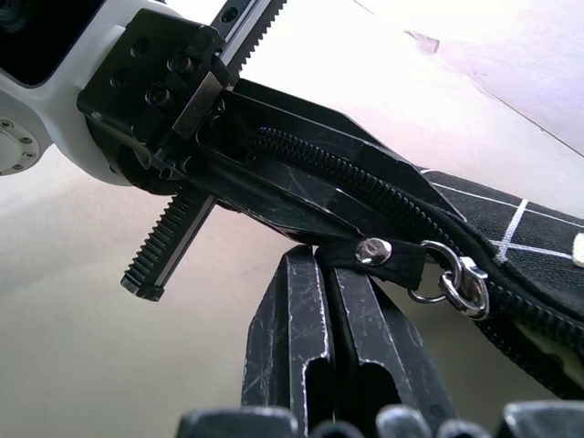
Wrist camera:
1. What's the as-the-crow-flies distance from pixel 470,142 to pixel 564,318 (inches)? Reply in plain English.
Pixel 470,142 and pixel 564,318 are 6.4 inches apart.
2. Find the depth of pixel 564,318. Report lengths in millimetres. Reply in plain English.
Relative to the camera, pixel 564,318 sits at a depth of 72 millimetres.
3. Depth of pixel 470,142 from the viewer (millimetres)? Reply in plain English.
Along the camera's viewing axis, pixel 470,142 is 212 millimetres out.
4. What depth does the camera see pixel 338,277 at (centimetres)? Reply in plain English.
In camera coordinates, pixel 338,277 has a depth of 7.4 centimetres.
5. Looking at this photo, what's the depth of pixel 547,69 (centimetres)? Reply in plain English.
Pixel 547,69 lies at roughly 22.9 centimetres from the camera.
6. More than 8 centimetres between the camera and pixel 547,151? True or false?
True
